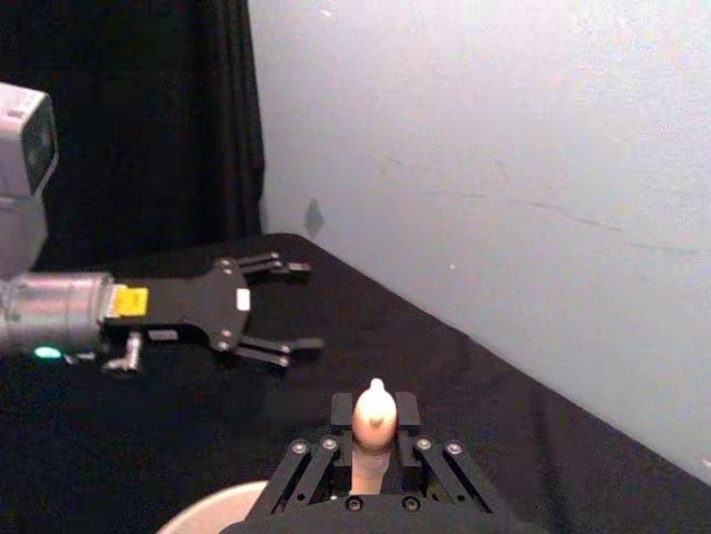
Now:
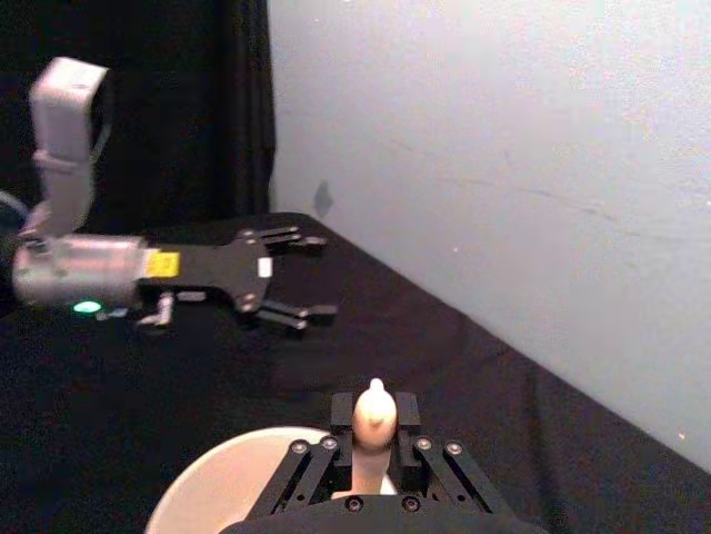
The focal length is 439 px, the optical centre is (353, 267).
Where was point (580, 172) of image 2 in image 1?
[578, 182]
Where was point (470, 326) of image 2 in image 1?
[470, 347]
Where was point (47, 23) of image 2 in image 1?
[22, 49]
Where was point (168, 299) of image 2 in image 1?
[135, 340]
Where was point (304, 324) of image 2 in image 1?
[288, 360]
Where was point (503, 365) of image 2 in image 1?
[507, 389]
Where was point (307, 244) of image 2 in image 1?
[290, 271]
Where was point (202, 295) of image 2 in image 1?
[175, 333]
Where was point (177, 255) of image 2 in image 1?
[146, 290]
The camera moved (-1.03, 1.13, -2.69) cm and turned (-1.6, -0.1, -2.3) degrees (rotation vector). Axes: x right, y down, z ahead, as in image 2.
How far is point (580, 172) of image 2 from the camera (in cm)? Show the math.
In image 1: (578, 182)
Lens distortion: small
With the camera's turn undone = (578, 182) rotated by (1.6, 0.1, 2.3) degrees = (584, 178)
Disparity in y = 178 - 172 = 6 px, too small to triangulate
Depth by eye ≈ 40.7 cm
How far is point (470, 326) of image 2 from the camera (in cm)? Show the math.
In image 1: (470, 347)
Lens distortion: small
With the camera's turn undone = (470, 347) rotated by (1.6, 0.1, 2.3) degrees = (467, 339)
Disparity in y = 339 - 326 = 13 px
Pixels from centre = 339 - 267 = 72 px
Depth = (focal length × move down - pixels from centre × move ahead) / disparity = (439 × 1.13 - 72 × (-2.69)) / 13 = (496.07 - (-193.68)) / 13 = 689.75 / 13 = 53.1 cm
